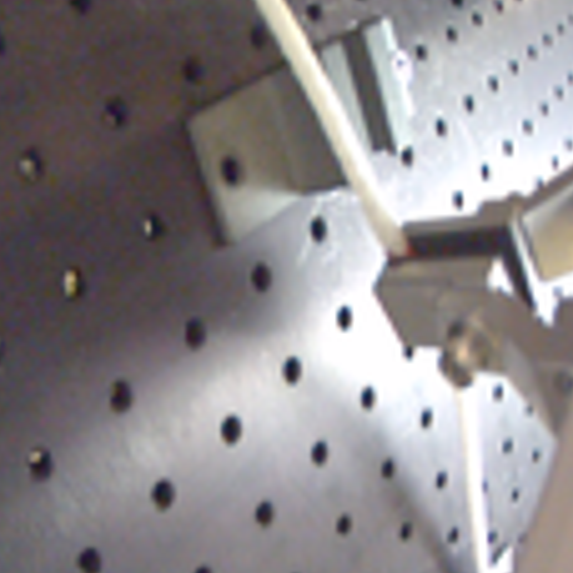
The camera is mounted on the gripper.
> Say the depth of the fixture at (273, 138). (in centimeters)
15.2
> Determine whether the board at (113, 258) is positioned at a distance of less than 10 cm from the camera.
no
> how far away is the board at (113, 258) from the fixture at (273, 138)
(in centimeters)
5.4
